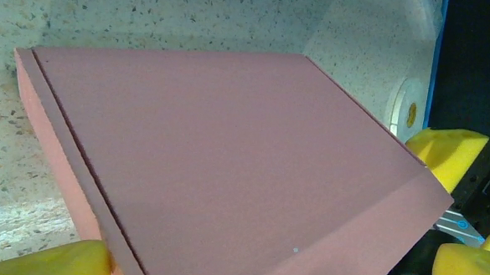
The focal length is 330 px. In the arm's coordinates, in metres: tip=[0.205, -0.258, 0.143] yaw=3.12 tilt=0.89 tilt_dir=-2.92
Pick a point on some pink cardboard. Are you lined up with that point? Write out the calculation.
Pink cardboard: at (253, 202)
Where the gripper would land if lowered vertically: (229, 238)
Gap right in the picture ≈ 0.019 m
Gap up in the picture ≈ 0.002 m
Picture right, in the arm's axes = (cos(yaw), sin(yaw)) = (cos(3.12), sin(3.12)) = (-1.000, 0.022)
Picture up, in the arm's axes = (-sin(yaw), cos(yaw)) = (-0.022, -1.000)
Move = gap right * picture right + gap up * picture up = 0.019 * (-1.000, 0.022) + 0.002 * (-0.022, -1.000) = (-0.019, -0.002) m
Goal = tip + move = (0.205, -0.258) + (-0.019, -0.002) = (0.186, -0.260) m
Distance to move = sqrt((-0.019)^2 + (-0.002)^2) = 0.019 m
Lined up (within 0.02 m)? 0.019 < 0.02, so yes
